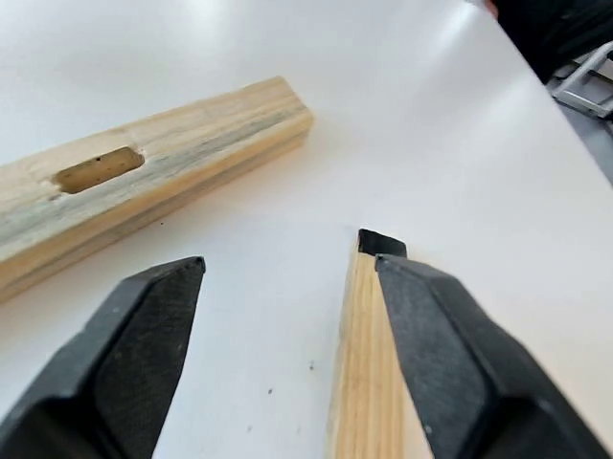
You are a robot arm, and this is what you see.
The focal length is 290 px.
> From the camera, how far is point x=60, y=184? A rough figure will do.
About 5 inches
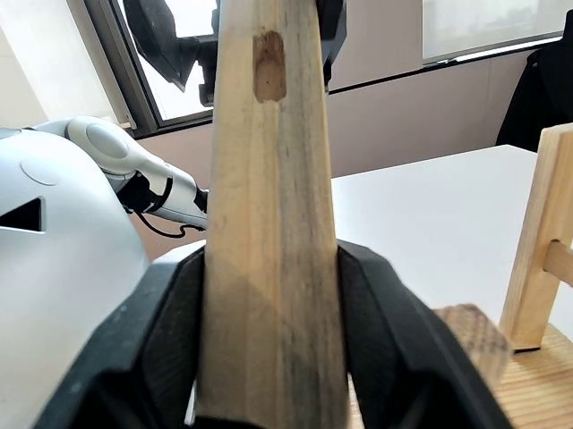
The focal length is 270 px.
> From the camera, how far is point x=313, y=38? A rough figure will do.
About 4 inches
